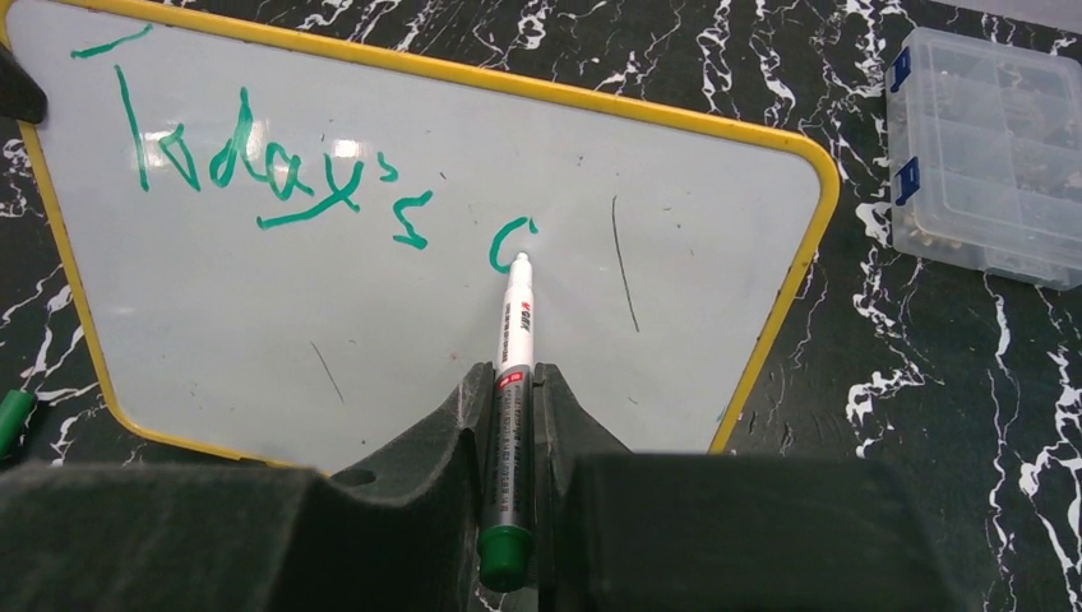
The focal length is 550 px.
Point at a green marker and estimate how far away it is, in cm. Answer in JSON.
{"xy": [17, 404], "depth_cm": 30.1}
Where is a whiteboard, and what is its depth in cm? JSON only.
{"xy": [303, 184], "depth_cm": 20.2}
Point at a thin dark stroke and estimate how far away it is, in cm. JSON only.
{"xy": [614, 196], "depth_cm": 18.7}
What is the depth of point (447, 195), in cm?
19.6
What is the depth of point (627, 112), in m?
0.17
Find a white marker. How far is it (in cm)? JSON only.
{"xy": [505, 541], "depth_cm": 4.9}
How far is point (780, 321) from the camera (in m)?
0.20
